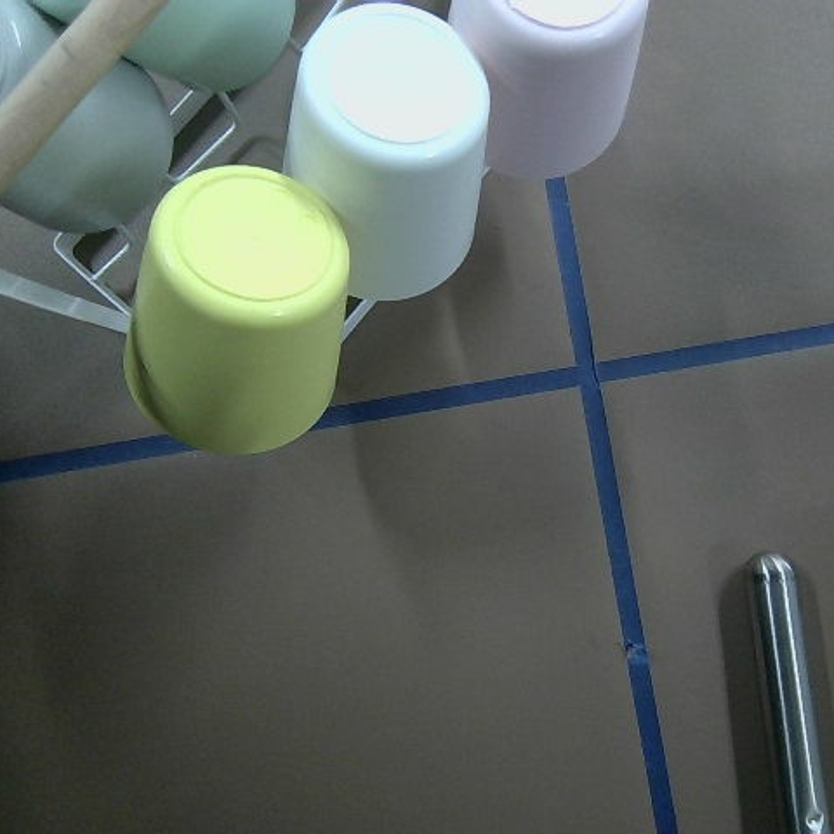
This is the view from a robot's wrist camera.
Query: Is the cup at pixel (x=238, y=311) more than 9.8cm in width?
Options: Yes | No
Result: No
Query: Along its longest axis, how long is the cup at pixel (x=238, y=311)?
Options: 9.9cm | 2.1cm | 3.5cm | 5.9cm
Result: 9.9cm
